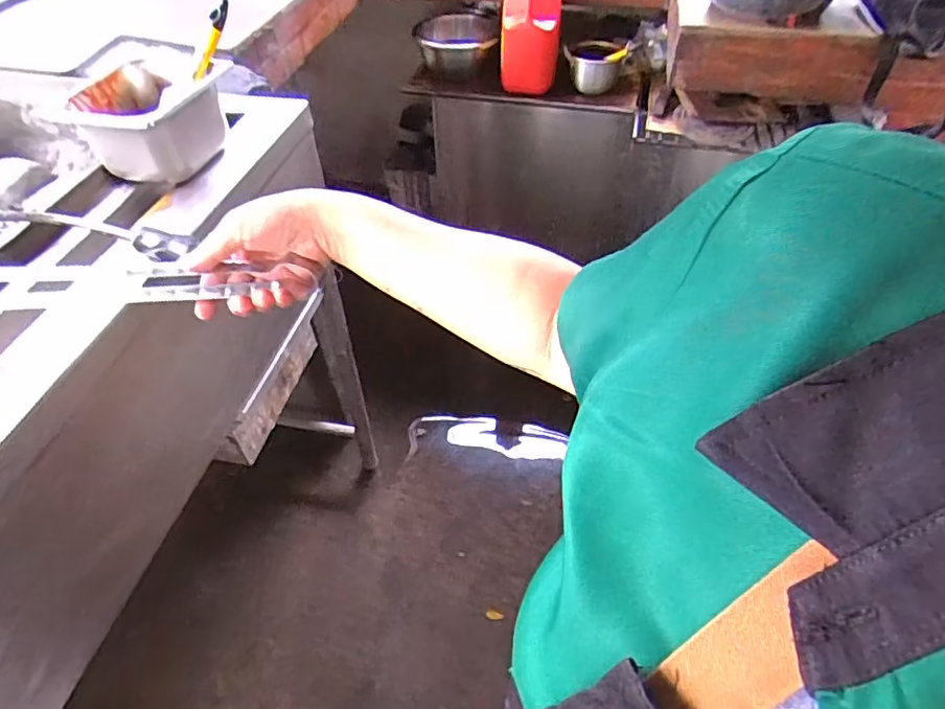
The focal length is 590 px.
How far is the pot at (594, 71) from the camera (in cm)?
147.1
